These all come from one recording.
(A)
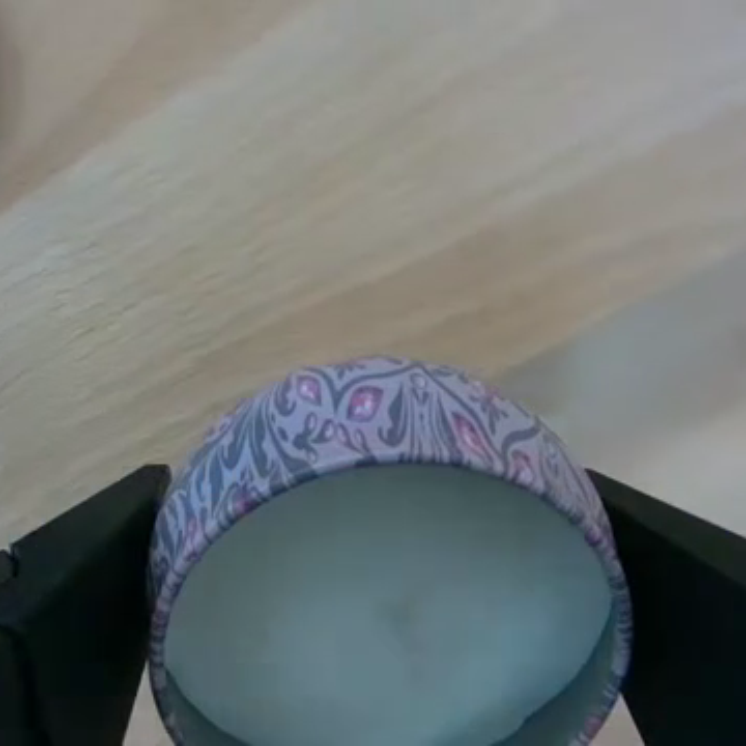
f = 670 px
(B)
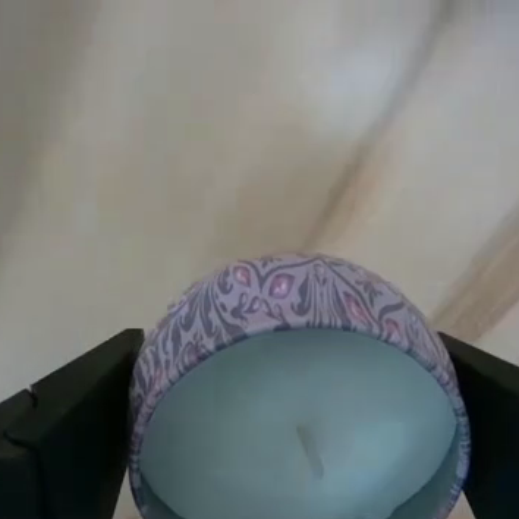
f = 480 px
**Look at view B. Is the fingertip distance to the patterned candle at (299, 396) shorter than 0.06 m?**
yes

